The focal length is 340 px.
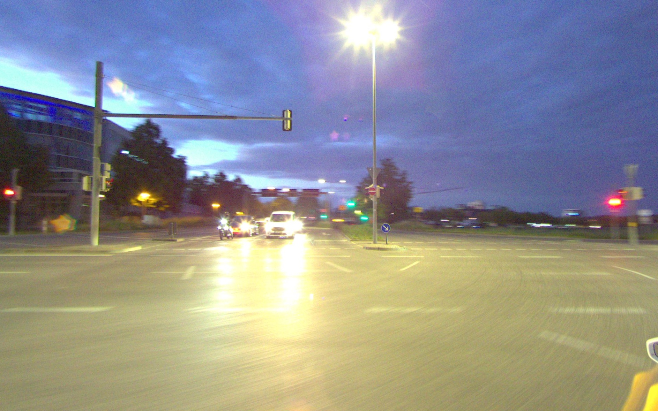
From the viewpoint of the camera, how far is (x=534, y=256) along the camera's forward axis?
1265cm

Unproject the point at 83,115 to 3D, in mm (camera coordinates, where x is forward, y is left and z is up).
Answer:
(46449, 32738, 11499)

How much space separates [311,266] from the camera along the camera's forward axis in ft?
33.9

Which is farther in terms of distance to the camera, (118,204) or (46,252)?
(118,204)

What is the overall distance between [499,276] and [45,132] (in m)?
52.9

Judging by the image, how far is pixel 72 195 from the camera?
38.1 m

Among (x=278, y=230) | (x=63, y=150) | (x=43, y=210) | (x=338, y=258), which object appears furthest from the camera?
(x=63, y=150)

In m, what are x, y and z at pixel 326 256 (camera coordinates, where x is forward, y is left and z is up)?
(12.46, 0.10, -1.80)

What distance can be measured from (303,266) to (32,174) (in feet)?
116

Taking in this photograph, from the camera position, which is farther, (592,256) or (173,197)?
(173,197)

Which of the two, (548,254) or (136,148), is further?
(136,148)

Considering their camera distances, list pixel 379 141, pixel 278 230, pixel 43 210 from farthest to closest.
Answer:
pixel 43 210 > pixel 278 230 > pixel 379 141

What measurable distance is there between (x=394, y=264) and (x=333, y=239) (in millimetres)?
10713

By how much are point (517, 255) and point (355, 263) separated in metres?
6.87

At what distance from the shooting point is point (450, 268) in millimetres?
9774

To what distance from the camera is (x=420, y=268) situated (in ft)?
32.6

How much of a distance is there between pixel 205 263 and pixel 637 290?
35.9 feet

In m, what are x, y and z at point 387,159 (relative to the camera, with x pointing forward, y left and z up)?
(58.97, -10.14, 7.66)

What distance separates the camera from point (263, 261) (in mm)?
11212

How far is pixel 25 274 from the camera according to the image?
8.95 meters

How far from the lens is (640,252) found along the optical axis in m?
13.6

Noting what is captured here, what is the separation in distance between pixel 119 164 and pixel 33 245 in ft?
84.7

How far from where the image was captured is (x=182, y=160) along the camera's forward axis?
44290mm
